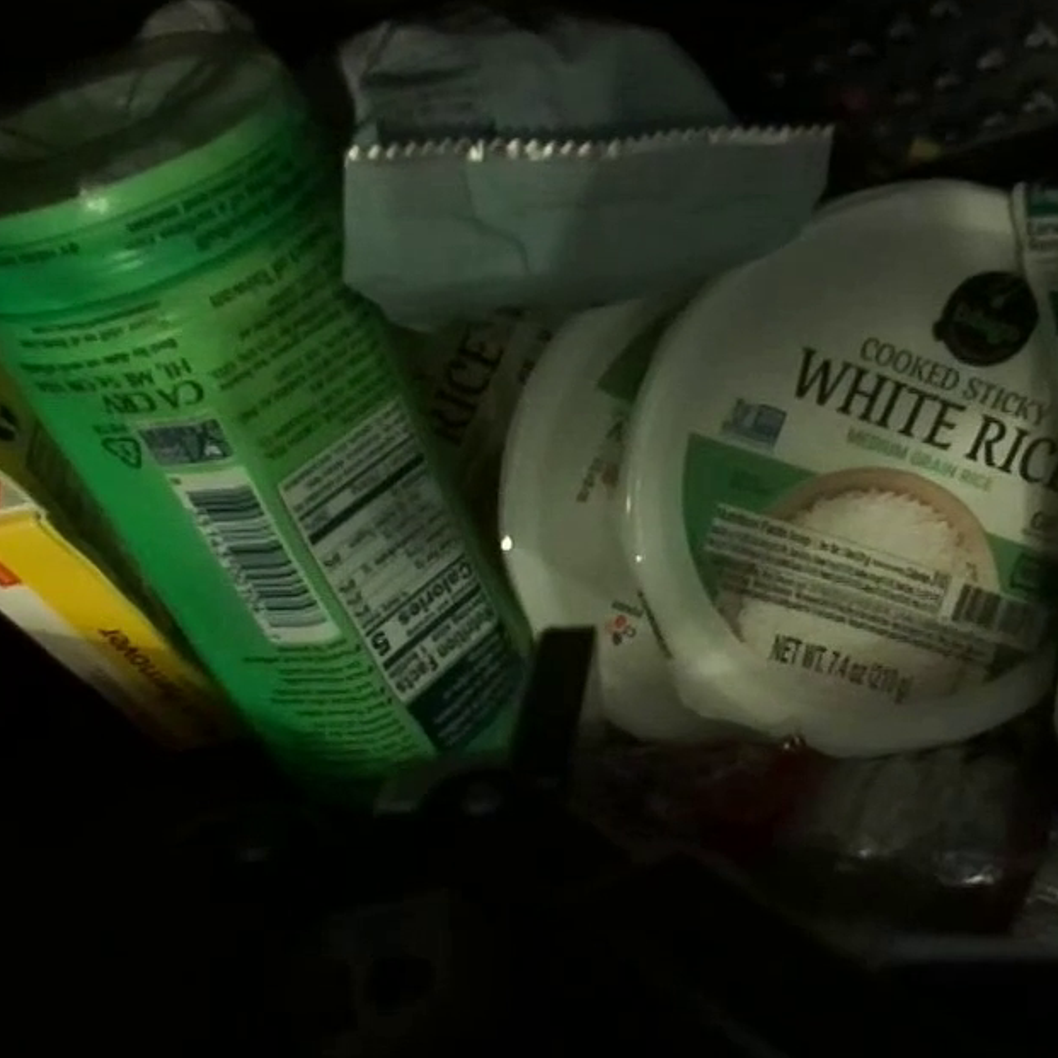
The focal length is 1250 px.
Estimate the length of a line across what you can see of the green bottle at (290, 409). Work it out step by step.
Real span: about 6.0 cm
Edge pixels: (112, 517), (393, 348)
Span in pixels = sqrt((393 - 112)^2 + (517 - 348)^2) = 328 px
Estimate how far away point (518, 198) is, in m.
0.212
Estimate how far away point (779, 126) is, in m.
0.241
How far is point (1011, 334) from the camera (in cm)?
27.6
